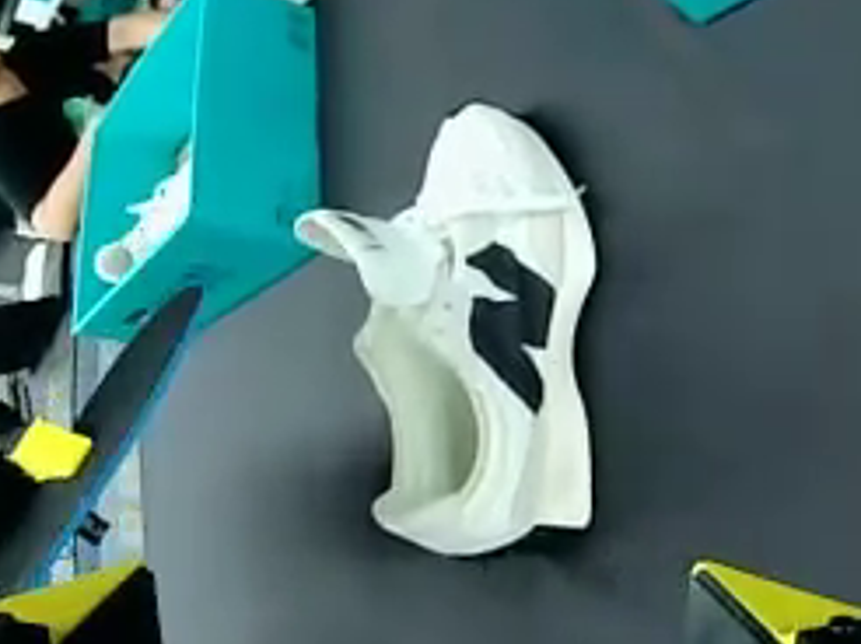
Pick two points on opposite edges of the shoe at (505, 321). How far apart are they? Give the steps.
Actual size ≈ 13.9 cm
Endpoints: (361, 360), (584, 301)
Apparent size = √((584 - 361)² + (360 - 301)²) = 231 px
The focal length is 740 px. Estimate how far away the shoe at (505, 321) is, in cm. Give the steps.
Depth = focal length × actual size / apparent size = 740 × 13.9 / 231 = 44.5 cm
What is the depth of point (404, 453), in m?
0.431
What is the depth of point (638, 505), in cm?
39.7
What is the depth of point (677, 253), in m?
0.403
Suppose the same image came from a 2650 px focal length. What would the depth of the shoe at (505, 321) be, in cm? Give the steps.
Depth = focal length × actual size / apparent size = 2650 × 13.9 / 231 = 159.5 cm
